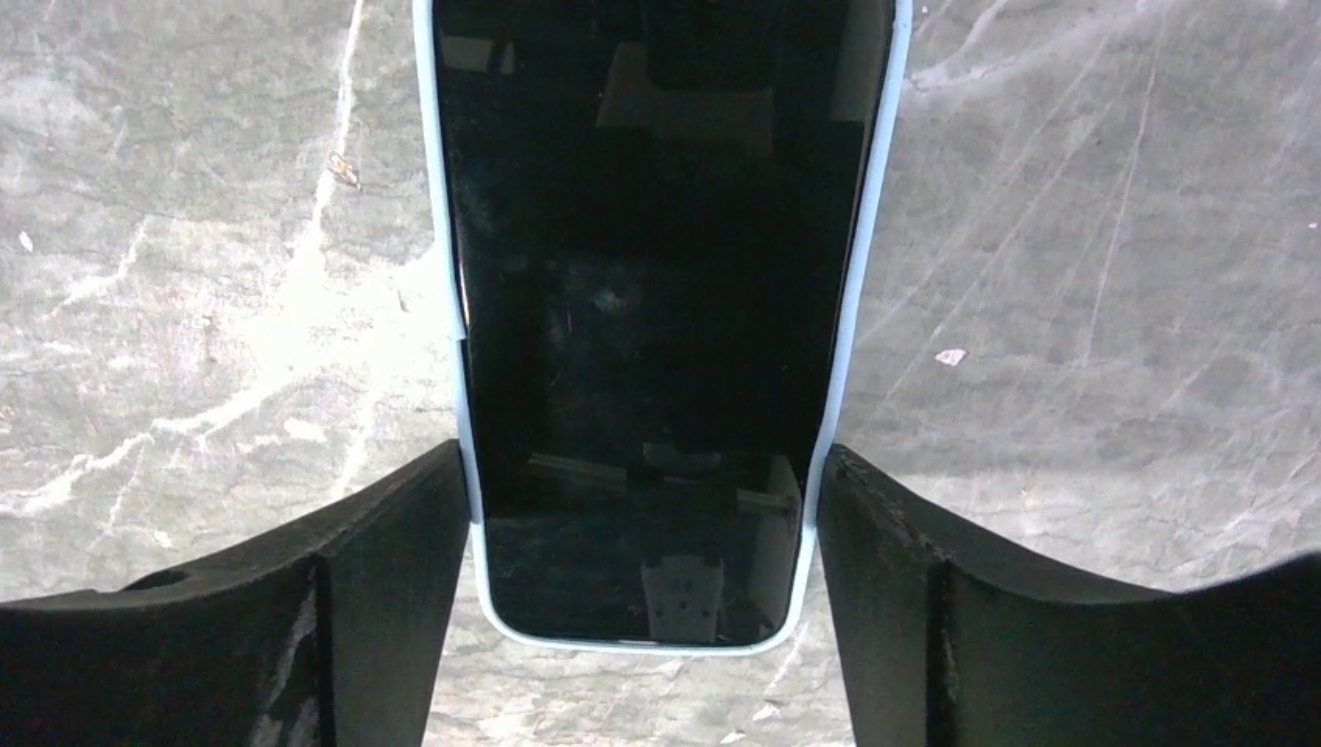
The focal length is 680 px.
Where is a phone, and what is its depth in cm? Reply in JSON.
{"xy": [658, 131], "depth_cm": 11.0}
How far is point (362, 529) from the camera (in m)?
0.093
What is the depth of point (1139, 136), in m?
0.119
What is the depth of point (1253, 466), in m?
0.151
